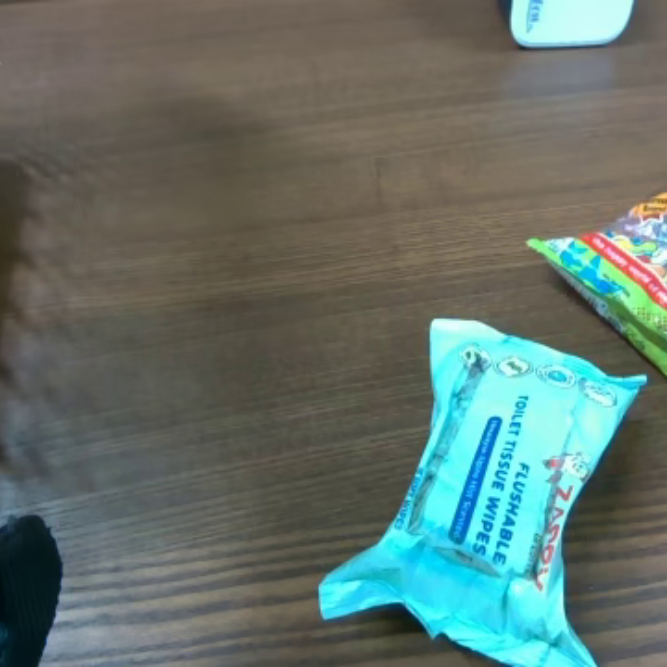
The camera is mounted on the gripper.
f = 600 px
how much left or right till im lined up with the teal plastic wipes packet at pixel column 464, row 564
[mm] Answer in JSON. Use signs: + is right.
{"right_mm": 27}

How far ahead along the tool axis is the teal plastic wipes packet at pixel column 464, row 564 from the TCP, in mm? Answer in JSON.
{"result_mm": 55}

